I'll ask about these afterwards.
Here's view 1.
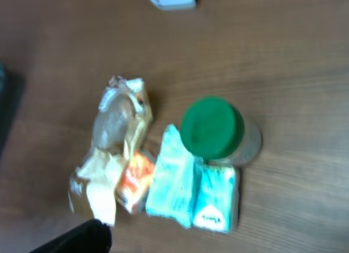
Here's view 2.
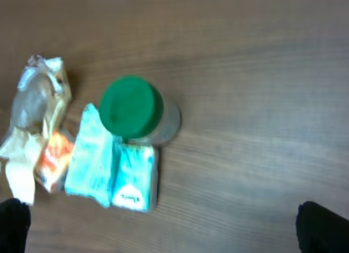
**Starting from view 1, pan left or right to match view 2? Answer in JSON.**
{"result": "right"}

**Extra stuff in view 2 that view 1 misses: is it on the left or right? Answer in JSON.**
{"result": "right"}

